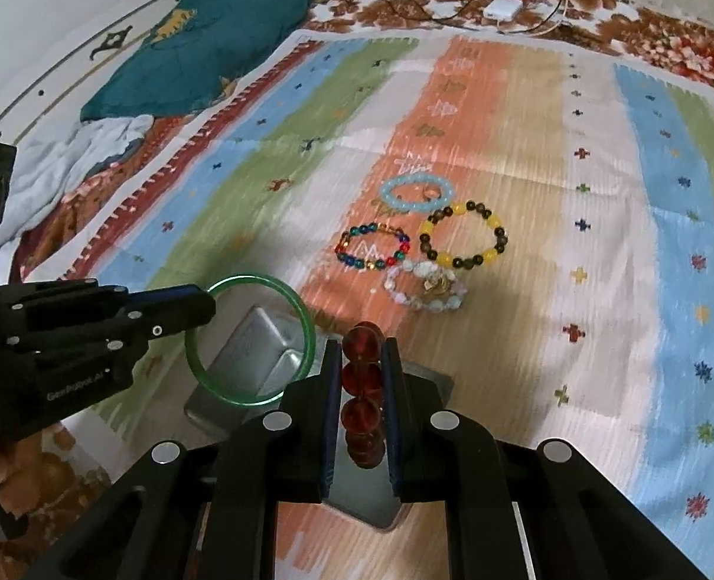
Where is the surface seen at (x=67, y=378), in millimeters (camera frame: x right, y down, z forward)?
(-101, 33, 94)

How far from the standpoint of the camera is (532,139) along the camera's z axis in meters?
0.378

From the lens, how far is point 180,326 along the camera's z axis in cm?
16.7

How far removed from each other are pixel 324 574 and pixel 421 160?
406 mm

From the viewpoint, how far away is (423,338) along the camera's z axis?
0.275m

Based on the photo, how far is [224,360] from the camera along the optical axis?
227 mm

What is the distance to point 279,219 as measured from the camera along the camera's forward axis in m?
0.379

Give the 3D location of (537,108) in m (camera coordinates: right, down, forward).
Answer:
(0.249, -0.247, 0.412)

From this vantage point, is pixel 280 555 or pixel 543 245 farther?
pixel 543 245

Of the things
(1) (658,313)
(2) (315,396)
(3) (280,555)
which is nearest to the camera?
(2) (315,396)

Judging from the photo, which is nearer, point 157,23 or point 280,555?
point 280,555

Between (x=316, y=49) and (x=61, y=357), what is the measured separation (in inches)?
30.84

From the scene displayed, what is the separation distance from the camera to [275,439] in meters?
0.072

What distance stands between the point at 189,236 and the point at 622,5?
1050 millimetres

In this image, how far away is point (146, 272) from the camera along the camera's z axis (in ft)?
1.238

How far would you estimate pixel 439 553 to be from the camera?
7.15 inches

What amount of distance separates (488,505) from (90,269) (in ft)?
1.691

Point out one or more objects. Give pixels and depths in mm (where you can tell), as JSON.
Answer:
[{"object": "red bead bracelet", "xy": [362, 382]}, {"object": "white charger", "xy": [504, 7], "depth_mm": 614}, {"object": "teal cloth", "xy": [203, 39], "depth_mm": 626}, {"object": "bangle", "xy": [303, 317]}]
